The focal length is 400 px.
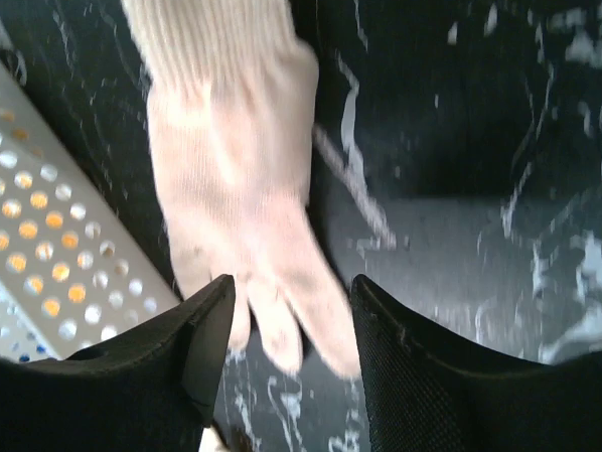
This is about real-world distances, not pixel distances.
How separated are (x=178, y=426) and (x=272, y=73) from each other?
0.126 meters

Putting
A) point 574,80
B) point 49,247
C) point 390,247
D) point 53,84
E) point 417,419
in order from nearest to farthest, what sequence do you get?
point 417,419, point 574,80, point 390,247, point 49,247, point 53,84

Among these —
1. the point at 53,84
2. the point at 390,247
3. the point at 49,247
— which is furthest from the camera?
the point at 53,84

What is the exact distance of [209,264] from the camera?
22.9 cm

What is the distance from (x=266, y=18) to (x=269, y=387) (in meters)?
0.214

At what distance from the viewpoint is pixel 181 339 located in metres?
0.084

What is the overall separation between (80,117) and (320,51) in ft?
0.557

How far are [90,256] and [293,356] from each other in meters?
0.135

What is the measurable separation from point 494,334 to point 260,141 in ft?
0.431

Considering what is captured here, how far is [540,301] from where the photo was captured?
154mm

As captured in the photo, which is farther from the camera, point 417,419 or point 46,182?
point 46,182

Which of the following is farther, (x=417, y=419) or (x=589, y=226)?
(x=589, y=226)

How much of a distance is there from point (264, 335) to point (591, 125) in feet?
0.604

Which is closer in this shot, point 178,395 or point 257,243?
point 178,395

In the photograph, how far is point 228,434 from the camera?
1.004ft

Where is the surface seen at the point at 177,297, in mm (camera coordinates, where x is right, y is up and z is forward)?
(-83, -48, 264)

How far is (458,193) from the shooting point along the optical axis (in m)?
0.154

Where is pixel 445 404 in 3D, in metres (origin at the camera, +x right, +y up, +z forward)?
(0.020, -0.025, 0.055)

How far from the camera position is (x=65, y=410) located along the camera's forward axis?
46 mm

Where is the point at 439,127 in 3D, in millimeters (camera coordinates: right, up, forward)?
(52, 37, 148)

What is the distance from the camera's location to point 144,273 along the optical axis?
0.253 metres

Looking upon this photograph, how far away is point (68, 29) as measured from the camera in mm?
221

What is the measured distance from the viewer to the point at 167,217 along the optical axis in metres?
0.222
